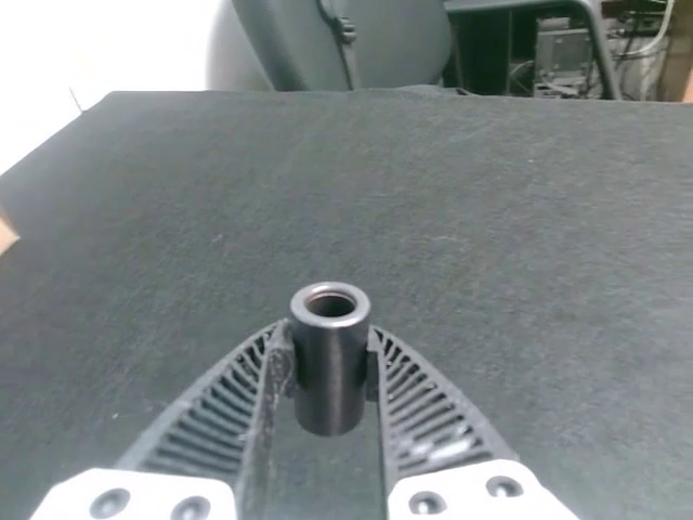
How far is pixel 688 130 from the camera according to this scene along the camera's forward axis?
34.4cm

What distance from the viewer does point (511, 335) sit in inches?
9.96

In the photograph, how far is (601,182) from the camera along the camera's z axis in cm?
32.2

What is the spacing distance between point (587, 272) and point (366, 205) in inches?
5.82

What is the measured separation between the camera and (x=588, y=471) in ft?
0.661

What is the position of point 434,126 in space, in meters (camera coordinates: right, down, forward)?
(0.077, -0.104, 0.406)

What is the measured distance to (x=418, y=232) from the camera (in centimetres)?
32.1

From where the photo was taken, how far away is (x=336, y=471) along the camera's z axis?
21.9 cm

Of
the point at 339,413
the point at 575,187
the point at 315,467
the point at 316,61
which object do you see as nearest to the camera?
the point at 339,413

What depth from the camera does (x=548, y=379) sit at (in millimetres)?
232

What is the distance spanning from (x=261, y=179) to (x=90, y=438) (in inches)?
8.70

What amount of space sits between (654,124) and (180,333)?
0.359 m

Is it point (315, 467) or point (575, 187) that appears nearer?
point (315, 467)

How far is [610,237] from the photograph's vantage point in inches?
11.38

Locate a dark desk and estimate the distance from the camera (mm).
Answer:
[476,152], 369 mm

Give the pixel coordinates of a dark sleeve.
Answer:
(325, 379)

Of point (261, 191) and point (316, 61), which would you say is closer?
point (261, 191)

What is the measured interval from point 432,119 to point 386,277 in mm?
178

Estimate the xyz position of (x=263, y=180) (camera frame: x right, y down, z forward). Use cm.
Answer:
(-6.3, -5.9, 39.8)
